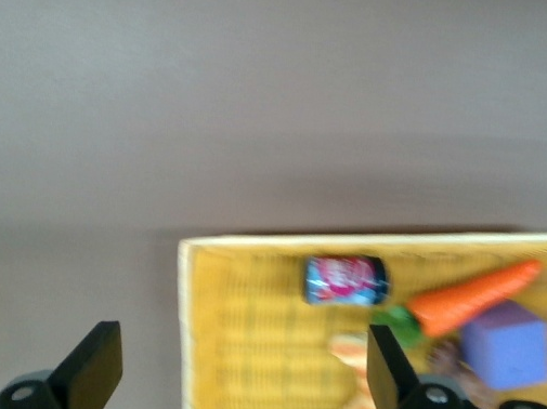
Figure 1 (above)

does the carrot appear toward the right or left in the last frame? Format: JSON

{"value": "right"}

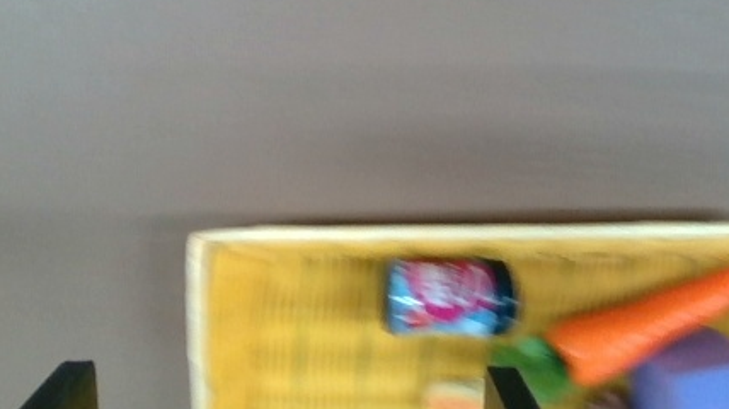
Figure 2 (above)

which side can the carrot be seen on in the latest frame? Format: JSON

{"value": "right"}

